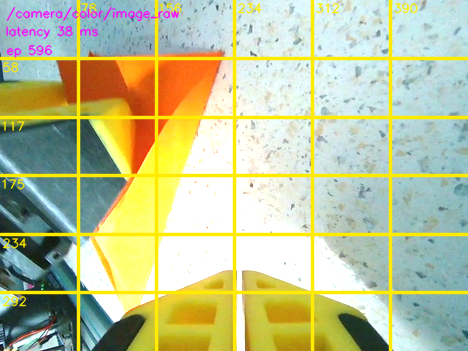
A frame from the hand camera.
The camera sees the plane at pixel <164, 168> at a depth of six inches.
